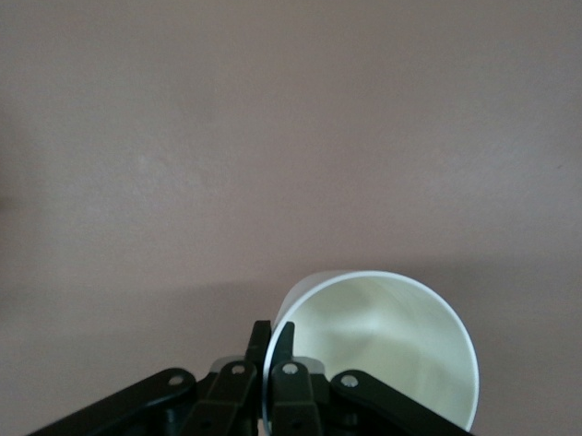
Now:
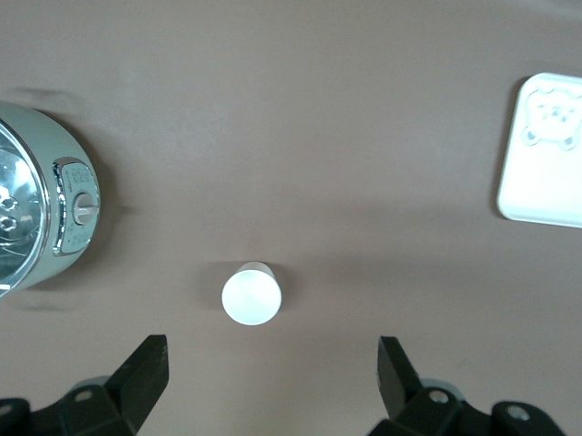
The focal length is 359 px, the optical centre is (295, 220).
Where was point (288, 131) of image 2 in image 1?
[275, 33]
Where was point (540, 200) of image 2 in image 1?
out of view
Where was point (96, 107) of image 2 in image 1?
out of view
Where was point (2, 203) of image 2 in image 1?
out of view
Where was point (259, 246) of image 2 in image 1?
[241, 250]
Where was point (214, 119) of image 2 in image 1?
[141, 25]
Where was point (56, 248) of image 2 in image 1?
out of view
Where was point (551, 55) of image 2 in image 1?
out of view
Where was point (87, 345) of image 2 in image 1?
out of view
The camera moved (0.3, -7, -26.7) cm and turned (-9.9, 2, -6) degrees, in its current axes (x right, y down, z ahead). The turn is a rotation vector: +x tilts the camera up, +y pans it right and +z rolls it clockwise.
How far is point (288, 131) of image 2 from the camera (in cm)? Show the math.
Same point in image 1: (275, 33)
Lens distortion: small
With the camera's turn undone = (275, 33) rotated by (9.9, -2, 6) degrees = (285, -57)
Shift in y = -57 − 131 = -188 px
Pixels from centre = -57 − 220 = -277 px
Depth = (focal length × move down − pixels from centre × move ahead) ÷ shift = (359 × (-7) − (-277) × (-26.7)) ÷ (-188) = (-2513 − 7395.9) ÷ (-188) = -9908.9 ÷ (-188) = 52.7 cm
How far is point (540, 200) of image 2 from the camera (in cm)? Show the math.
Same point in image 1: out of view, so can't triangulate
Depth ≈ 56.1 cm
